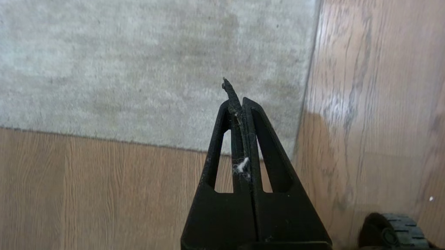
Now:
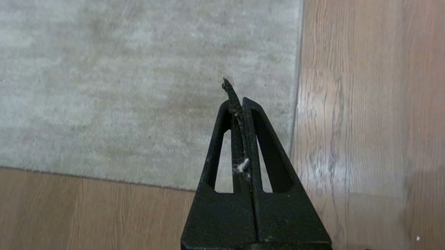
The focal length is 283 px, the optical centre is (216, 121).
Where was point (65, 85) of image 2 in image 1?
[34, 27]
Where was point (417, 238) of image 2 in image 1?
[431, 198]
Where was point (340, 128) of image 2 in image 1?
[362, 79]
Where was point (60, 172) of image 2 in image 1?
[43, 130]
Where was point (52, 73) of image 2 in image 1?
[16, 11]
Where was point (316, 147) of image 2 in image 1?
[332, 102]
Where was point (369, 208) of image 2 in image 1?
[384, 168]
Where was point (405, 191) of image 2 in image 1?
[426, 150]
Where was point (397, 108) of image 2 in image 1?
[434, 55]
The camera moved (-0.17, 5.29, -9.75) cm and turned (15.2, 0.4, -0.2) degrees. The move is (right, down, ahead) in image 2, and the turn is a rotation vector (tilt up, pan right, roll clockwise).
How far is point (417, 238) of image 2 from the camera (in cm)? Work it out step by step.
In image 1: (431, 198)
Lens distortion: small
Corrected for the turn = (431, 198) rotated by (-15.2, -0.4, 0.2) degrees = (453, 287)
Disparity in y = 287 - 238 = 49 px
Pixels from centre = 287 - 121 = 166 px
Depth = (focal length * move down - pixels from centre * move ahead) / disparity = (283 * 5.29 - 166 * (-9.75)) / 49 = (1497.07 - (-1618.5)) / 49 = 3115.57 / 49 = 63.6 cm
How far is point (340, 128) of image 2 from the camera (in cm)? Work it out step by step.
In image 1: (362, 79)
Lens distortion: small
Corrected for the turn = (362, 79) rotated by (-15.2, -0.4, 0.2) degrees = (359, 155)
Disparity in y = 155 - 128 = 27 px
Pixels from centre = 155 - 121 = 34 px
Depth = (focal length * move down - pixels from centre * move ahead) / disparity = (283 * 5.29 - 34 * (-9.75)) / 27 = (1497.07 - (-331.5)) / 27 = 1828.57 / 27 = 67.7 cm
